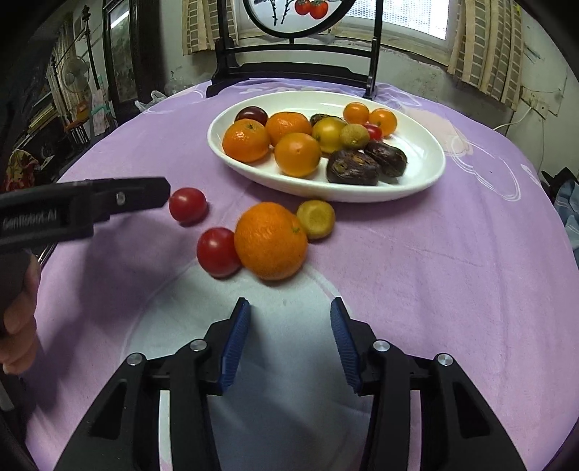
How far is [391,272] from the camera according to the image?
0.459 feet

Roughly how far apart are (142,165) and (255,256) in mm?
231

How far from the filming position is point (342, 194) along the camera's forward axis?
0.14 metres

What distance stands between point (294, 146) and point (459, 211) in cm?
17.1

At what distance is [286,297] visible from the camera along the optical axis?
0.432 feet

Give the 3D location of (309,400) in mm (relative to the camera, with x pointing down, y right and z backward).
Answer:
(80, 10, -96)

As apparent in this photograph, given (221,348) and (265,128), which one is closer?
(221,348)

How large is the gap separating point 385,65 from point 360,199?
1004 mm

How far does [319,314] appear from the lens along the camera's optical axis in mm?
125

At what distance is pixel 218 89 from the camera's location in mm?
409

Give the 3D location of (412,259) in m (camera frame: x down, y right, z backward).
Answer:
(0.009, 0.089, -0.145)

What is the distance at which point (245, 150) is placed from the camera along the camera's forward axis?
0.18 m

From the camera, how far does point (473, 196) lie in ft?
0.61

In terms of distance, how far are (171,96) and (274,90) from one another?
26.6 cm

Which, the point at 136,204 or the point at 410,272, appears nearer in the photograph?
the point at 136,204

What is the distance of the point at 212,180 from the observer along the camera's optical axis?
197mm

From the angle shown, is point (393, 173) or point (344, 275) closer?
point (344, 275)
